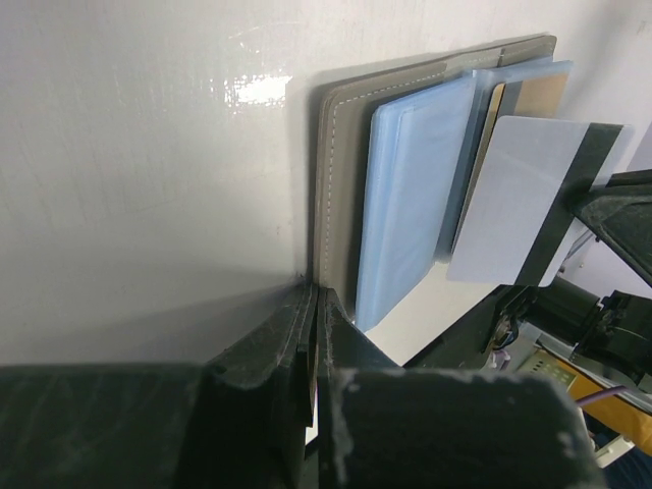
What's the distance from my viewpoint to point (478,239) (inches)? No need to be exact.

Estimated at 7 in.

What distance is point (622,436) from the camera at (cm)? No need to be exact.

Maybe 93 cm.

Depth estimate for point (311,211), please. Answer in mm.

The depth is 132 mm.

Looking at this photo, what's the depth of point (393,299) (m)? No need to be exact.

Looks like 0.17 m.

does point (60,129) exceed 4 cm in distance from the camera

Yes

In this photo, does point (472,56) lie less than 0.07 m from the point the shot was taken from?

No

